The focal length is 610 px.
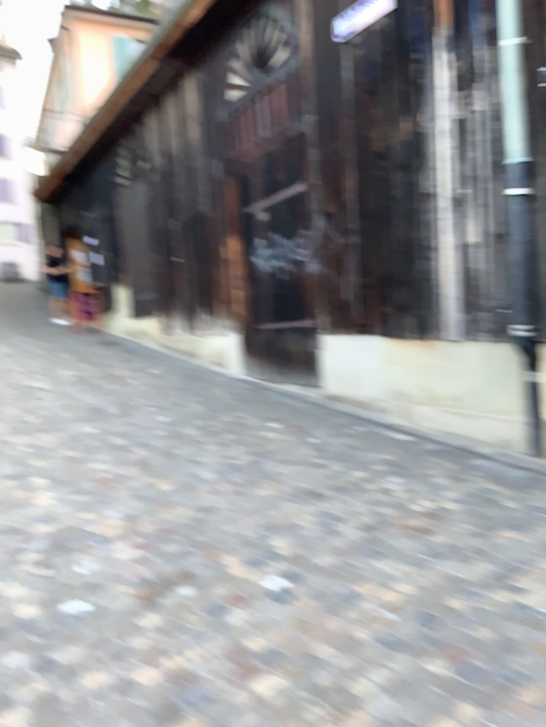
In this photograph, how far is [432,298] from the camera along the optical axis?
4.82 metres

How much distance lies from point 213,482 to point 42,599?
5.00 feet

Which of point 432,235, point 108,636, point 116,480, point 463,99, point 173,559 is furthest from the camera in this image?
point 432,235

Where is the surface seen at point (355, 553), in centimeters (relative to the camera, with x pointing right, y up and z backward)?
(40, -95, -294)

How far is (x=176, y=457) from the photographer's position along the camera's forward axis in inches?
179

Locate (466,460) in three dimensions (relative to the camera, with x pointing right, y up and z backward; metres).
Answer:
(1.36, -0.73, -4.28)

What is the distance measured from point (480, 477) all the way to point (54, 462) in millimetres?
2950

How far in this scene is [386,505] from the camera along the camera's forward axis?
3.52m

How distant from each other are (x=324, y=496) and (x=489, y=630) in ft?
4.93

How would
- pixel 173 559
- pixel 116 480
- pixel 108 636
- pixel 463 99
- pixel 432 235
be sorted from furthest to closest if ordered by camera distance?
pixel 432 235, pixel 463 99, pixel 116 480, pixel 173 559, pixel 108 636

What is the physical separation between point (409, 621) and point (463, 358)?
267 centimetres

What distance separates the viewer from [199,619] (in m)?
2.44

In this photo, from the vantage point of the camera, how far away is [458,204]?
14.9 ft

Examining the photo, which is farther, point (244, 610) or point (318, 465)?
point (318, 465)

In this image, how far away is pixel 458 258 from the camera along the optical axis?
457cm

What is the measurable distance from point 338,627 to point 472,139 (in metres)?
3.50

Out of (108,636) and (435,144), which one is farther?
(435,144)

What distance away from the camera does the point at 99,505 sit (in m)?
3.66

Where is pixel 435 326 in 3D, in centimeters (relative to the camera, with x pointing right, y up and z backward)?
(128, 23, -482)

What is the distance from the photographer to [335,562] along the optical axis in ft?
9.39

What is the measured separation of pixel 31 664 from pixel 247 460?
243 cm

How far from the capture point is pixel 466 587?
102 inches

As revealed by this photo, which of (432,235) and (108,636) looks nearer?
(108,636)
